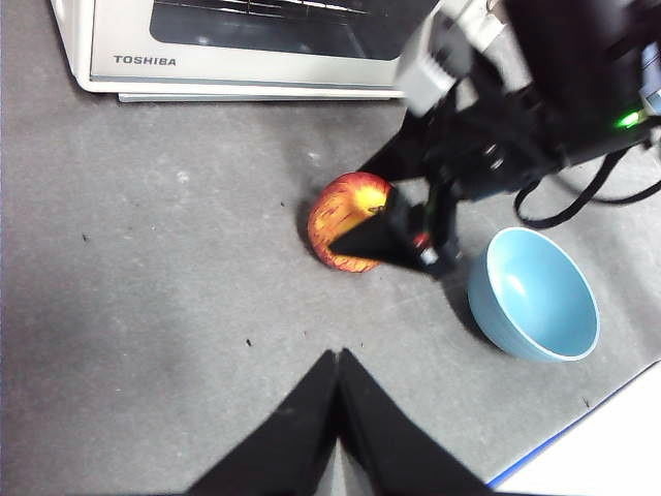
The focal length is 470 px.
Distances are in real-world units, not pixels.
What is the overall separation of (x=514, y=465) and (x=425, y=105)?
0.946ft

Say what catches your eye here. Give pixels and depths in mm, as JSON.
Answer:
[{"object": "apple", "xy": [348, 219], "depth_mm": 338}]

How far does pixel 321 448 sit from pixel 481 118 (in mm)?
233

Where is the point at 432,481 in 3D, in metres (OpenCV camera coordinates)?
(0.013, 0.032, 0.066)

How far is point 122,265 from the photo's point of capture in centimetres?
31.0

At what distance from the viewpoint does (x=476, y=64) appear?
0.908ft

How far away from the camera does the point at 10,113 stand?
0.325 meters

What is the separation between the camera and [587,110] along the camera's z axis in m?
0.250

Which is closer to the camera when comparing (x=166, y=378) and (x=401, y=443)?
(x=401, y=443)

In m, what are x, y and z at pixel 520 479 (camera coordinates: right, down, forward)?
(0.143, 0.183, 0.372)

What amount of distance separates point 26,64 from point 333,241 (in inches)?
10.38

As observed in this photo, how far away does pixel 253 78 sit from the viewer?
0.389 meters

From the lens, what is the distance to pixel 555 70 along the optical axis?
0.800 feet

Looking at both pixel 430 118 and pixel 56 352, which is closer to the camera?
pixel 56 352

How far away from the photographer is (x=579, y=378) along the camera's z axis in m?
0.458

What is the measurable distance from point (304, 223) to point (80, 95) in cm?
19.6

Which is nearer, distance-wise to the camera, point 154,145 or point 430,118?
point 430,118

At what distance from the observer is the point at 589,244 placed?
584 millimetres
